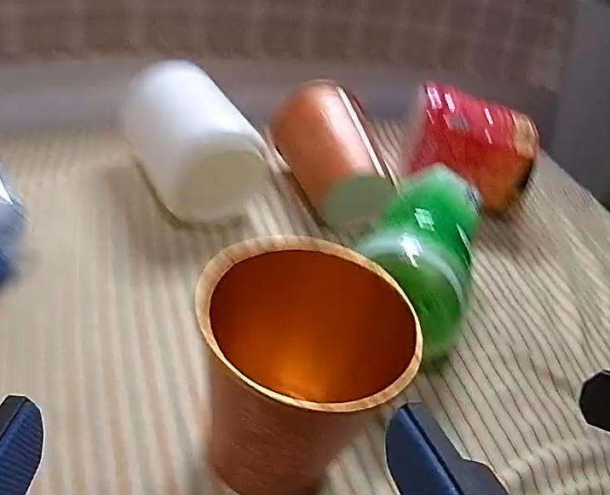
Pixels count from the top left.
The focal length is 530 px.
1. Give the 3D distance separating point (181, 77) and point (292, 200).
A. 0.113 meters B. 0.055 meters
A.
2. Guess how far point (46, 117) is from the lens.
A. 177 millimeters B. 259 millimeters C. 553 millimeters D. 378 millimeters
D.
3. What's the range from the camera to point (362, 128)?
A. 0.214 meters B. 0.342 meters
B.
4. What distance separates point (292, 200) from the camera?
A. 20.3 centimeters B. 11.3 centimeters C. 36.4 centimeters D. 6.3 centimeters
C.
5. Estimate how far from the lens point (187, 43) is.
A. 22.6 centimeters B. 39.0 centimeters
B.
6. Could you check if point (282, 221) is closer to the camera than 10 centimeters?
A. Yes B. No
B.
